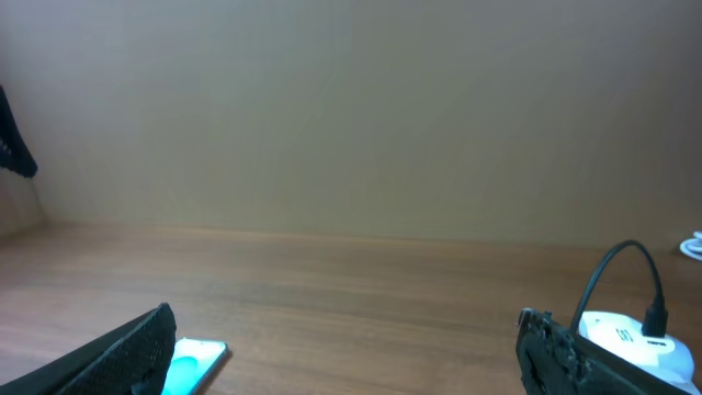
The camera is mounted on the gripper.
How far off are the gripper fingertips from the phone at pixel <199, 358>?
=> 14.4 in.
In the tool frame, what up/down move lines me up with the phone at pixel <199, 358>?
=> 10.0 in down.
